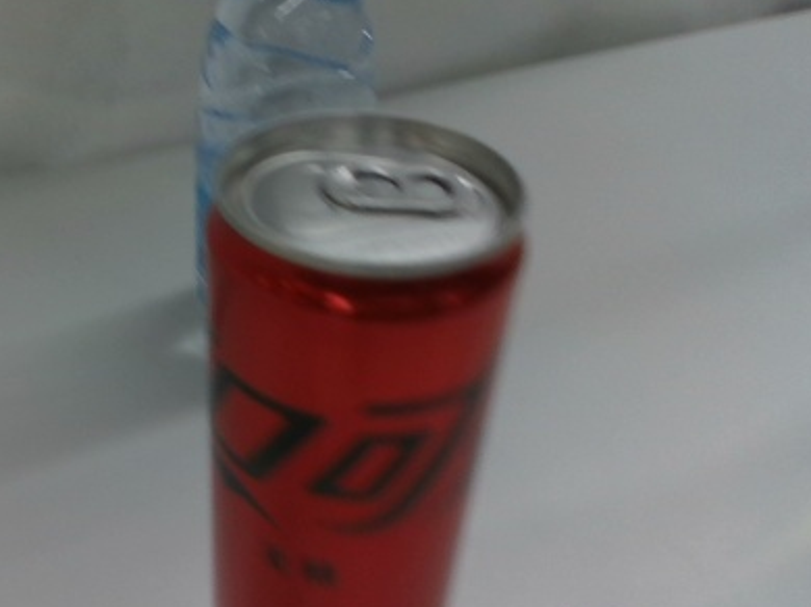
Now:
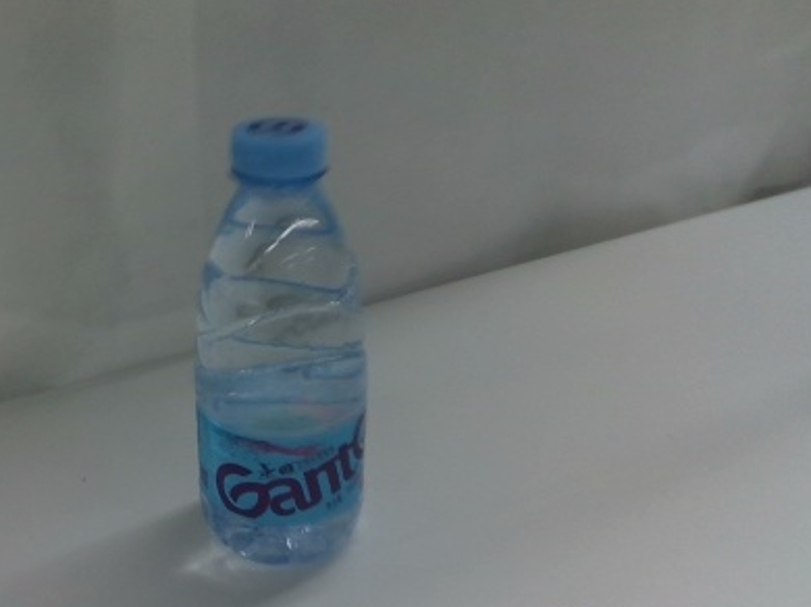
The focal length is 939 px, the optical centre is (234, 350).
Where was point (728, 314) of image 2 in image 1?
[746, 125]
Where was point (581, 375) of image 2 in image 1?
[590, 178]
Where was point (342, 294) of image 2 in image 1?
[358, 66]
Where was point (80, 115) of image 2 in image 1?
out of view
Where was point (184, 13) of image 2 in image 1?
out of view
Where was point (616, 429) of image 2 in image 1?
[620, 232]
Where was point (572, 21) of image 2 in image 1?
out of view
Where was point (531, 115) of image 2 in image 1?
out of view
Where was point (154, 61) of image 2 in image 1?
out of view
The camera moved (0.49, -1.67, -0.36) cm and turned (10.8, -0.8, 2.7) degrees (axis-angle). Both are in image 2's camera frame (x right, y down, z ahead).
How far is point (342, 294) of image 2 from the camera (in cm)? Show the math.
Match in image 1: (358, 66)
Lens distortion: small
Corrected for the turn = (358, 66) rotated by (-10.8, 0.8, -2.7) degrees = (357, 245)
Disparity in y = 245 - 294 = -49 px
Pixels from centre = 245 - 350 = -105 px
Depth = (focal length * move down - pixels from centre * move ahead) / disparity = (939 * (-1.67) - (-105) * (-0.36)) / (-49) = (-1568.13 - 37.8) / (-49) = -1605.93 / (-49) = 32.8 cm
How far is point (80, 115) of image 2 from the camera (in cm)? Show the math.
Match in image 1: out of view, so can't triangulate
Depth ~ 43.8 cm
